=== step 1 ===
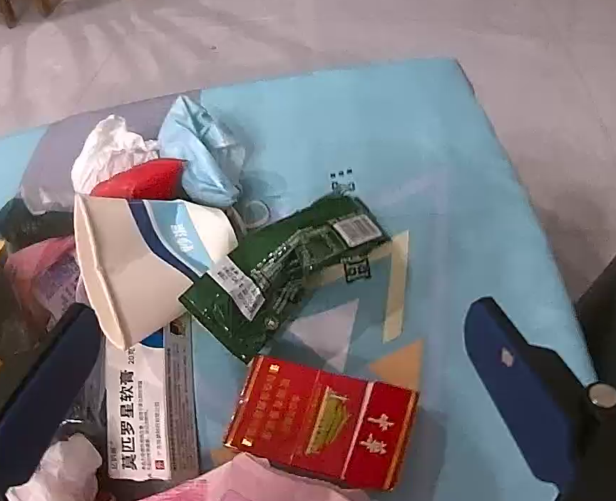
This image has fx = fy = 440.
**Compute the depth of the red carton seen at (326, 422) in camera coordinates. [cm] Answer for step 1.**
21.2 cm

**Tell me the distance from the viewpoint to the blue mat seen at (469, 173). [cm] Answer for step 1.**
30.8 cm

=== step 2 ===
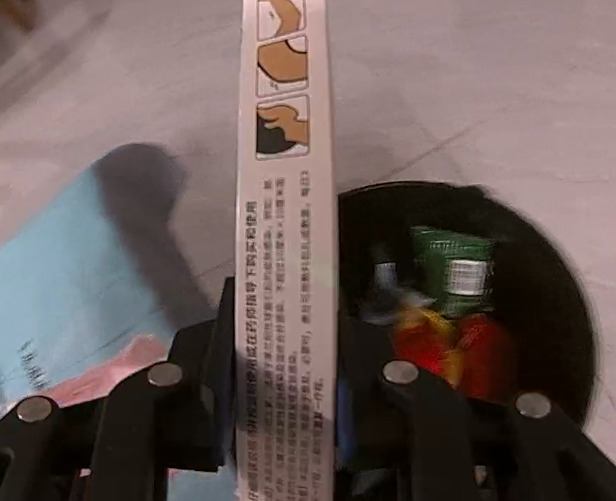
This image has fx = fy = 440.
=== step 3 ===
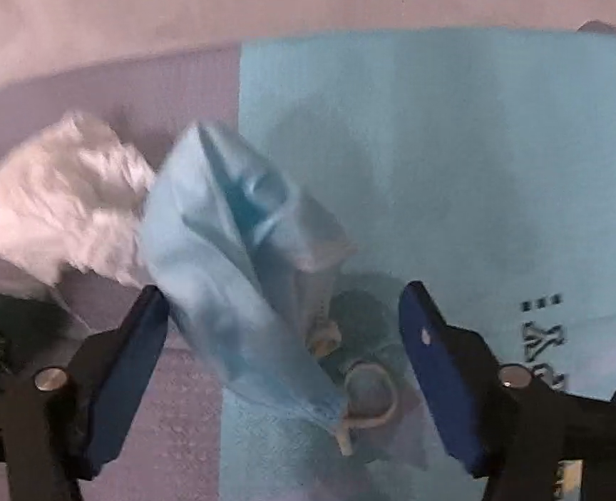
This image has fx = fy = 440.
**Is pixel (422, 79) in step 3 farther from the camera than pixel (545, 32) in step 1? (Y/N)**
N

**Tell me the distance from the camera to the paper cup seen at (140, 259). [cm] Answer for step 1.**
22.2 cm

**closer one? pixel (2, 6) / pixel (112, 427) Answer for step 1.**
Pixel (112, 427)

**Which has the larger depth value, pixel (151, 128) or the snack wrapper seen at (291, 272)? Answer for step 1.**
Pixel (151, 128)

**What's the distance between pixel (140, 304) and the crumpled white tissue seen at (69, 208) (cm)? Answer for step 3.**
5.1 cm

